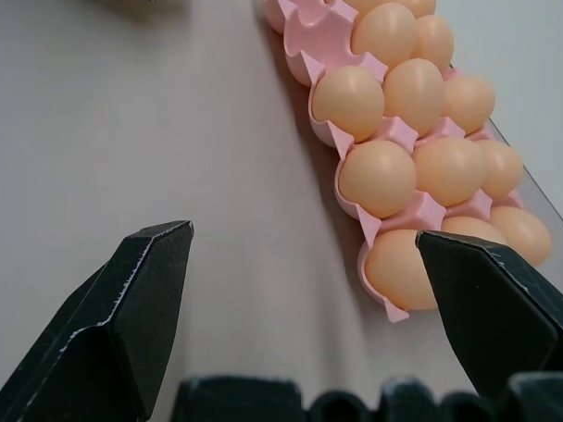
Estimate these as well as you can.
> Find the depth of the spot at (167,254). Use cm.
8.2 centimeters
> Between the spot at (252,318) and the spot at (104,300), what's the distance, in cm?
11.2 centimeters
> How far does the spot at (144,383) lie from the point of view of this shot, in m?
0.066 meters
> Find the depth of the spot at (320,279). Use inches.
7.5 inches
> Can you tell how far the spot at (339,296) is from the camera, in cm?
19.2 centimeters
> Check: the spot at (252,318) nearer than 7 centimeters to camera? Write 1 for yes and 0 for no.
0
